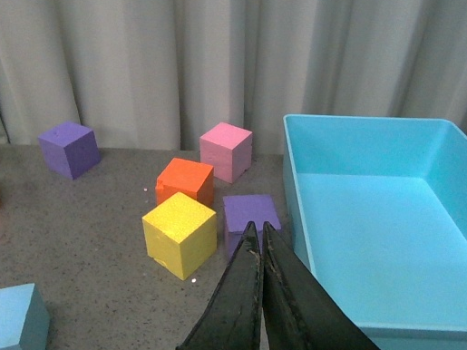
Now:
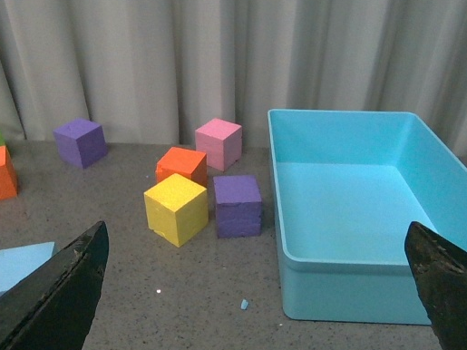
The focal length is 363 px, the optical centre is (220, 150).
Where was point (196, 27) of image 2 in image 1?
[201, 19]
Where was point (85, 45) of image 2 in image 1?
[74, 39]
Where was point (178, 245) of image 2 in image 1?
[182, 278]
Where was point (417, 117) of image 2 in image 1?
[453, 125]
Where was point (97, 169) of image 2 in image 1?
[89, 180]
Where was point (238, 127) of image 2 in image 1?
[249, 133]
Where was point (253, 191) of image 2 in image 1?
[270, 215]
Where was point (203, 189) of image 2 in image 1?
[212, 214]
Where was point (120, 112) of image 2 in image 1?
[114, 115]
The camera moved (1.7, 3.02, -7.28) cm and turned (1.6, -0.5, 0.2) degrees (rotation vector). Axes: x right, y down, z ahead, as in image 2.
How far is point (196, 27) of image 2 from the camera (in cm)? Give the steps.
Match in image 1: (201, 19)
Lens distortion: small
Without the rotation = (201, 19) rotated by (-1.6, 0.5, -0.2) degrees = (204, 30)
Shift in x = 204 - 196 = 8 px, too small to triangulate
Depth by eye ~ 61.5 cm
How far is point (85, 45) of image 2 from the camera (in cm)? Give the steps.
Match in image 1: (74, 39)
Lens distortion: small
Without the rotation = (74, 39) rotated by (-1.6, 0.5, -0.2) degrees = (78, 51)
Shift in x = 78 - 85 = -7 px, too small to triangulate
Depth by eye ~ 64.7 cm
